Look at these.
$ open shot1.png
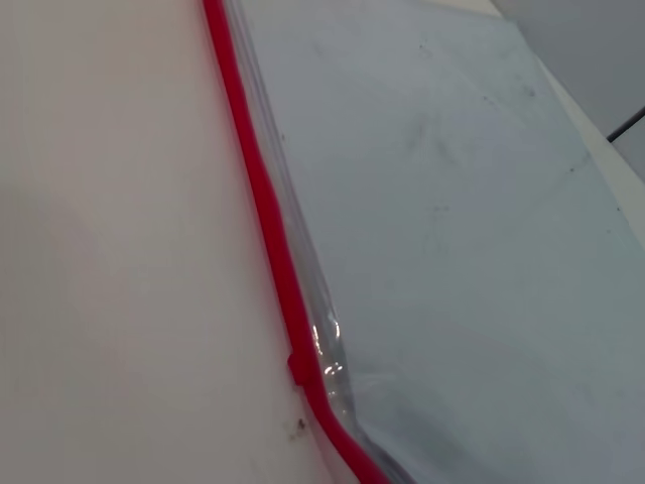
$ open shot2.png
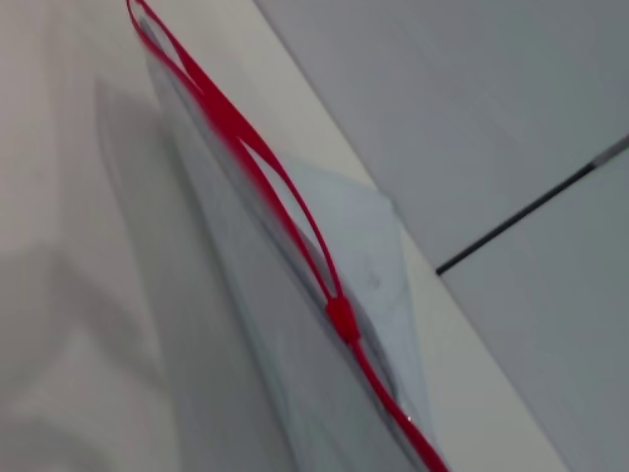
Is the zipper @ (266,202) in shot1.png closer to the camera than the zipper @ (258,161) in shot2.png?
Yep
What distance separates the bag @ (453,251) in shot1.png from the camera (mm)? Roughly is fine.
280 mm
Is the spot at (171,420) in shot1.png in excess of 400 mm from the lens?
Nope
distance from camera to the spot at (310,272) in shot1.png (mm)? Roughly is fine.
240 mm
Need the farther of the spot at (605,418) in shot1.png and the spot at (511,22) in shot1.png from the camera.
The spot at (511,22) in shot1.png
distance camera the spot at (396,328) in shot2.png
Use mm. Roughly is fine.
414 mm
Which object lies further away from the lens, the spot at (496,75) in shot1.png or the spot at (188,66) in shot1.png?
The spot at (496,75) in shot1.png
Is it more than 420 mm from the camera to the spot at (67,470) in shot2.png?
Nope
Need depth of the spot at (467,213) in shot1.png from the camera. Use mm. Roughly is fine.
298 mm
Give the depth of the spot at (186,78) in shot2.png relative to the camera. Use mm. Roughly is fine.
413 mm
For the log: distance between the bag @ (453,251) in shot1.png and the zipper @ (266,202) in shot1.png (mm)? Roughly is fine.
90 mm
